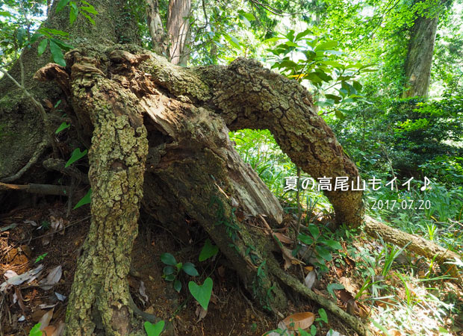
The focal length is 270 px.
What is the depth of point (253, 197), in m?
1.136
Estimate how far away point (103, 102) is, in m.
0.774
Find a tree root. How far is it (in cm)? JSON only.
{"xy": [411, 243], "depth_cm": 136.6}
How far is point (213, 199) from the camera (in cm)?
94.4
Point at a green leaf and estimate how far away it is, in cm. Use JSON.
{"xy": [202, 292], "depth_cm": 87.8}
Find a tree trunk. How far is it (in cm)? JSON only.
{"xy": [420, 56], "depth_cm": 454.1}
